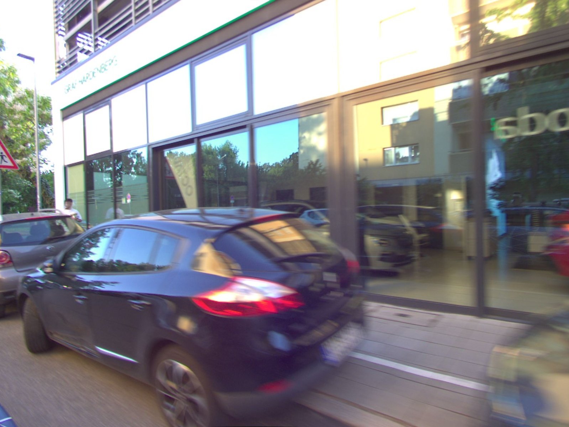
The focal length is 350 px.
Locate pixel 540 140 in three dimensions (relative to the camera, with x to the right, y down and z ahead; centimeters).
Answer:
(1050, -294, 1549)

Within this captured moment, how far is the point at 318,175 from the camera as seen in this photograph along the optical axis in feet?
75.3

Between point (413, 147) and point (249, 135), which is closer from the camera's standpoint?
point (413, 147)

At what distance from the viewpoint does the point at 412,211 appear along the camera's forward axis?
192 inches

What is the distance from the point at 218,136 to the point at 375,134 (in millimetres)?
19862

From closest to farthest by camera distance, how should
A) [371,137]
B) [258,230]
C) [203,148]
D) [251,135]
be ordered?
[258,230], [251,135], [203,148], [371,137]

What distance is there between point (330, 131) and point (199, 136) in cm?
316

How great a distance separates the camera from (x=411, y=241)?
4866mm

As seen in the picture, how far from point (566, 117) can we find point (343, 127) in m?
18.6

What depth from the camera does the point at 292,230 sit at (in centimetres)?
260

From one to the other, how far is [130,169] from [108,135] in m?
40.8

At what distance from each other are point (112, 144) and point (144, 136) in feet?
5.22

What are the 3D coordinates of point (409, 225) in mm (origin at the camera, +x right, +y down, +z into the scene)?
(1660, 159, 4896)

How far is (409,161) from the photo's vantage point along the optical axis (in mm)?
4894

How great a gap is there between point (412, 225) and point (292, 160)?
6398 centimetres

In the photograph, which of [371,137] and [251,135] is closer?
[251,135]

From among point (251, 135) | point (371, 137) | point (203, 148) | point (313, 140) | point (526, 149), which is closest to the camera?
point (251, 135)

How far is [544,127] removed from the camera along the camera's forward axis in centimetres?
1535

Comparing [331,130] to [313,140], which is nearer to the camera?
[331,130]

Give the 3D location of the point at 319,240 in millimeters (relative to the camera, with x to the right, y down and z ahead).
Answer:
(254, 189, 2649)

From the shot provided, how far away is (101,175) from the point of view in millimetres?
42914

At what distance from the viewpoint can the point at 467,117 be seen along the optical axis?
14.7ft

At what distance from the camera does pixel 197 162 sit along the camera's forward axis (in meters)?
7.61
